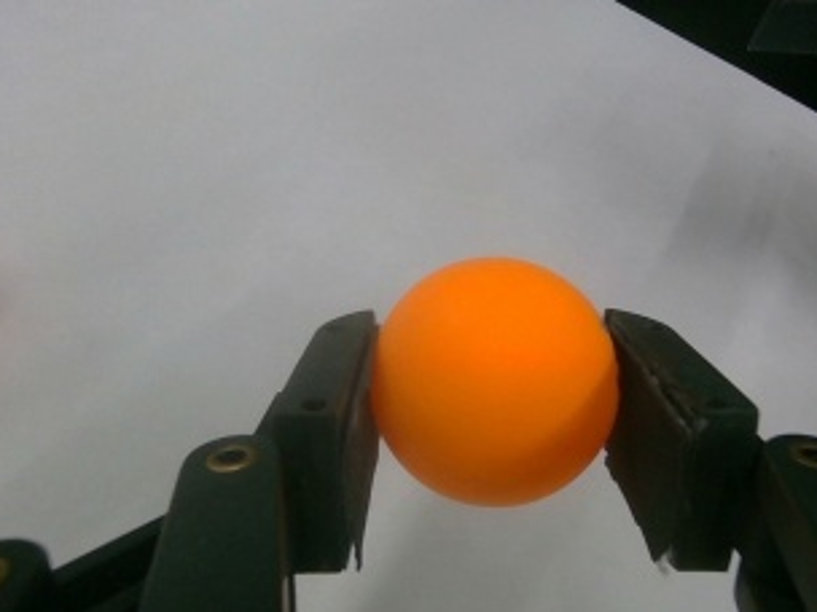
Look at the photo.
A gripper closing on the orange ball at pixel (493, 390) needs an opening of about 3.2 centimeters.
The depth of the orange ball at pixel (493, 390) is 7.0 centimeters.
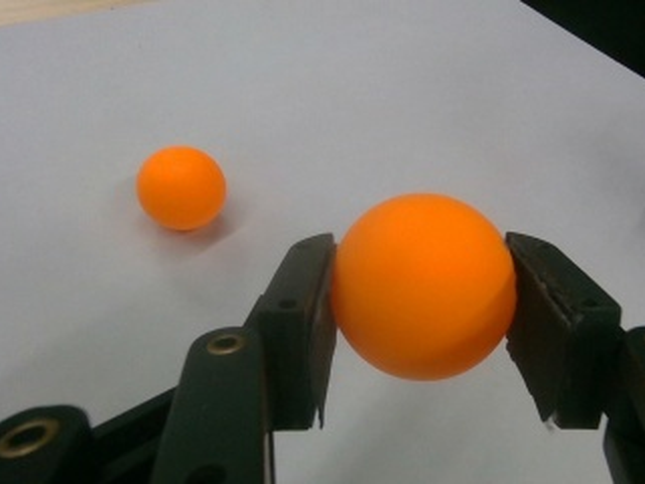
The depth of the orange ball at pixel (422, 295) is 7.0 centimeters.
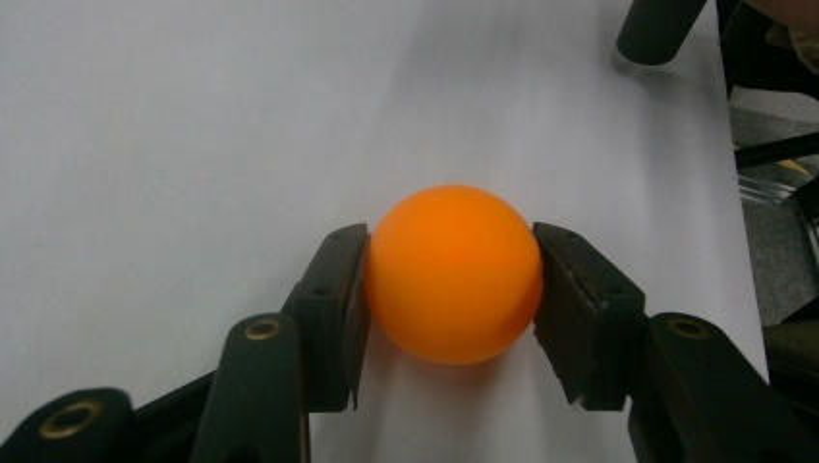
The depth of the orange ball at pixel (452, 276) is 7.4 centimeters.
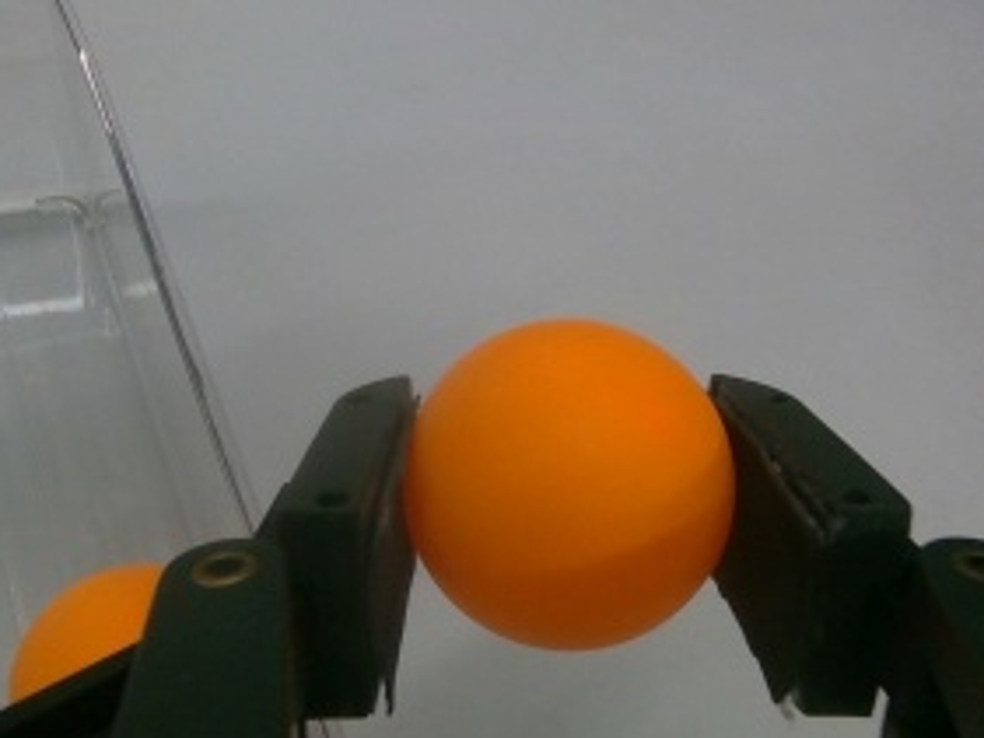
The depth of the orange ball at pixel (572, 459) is 7.0 centimeters.
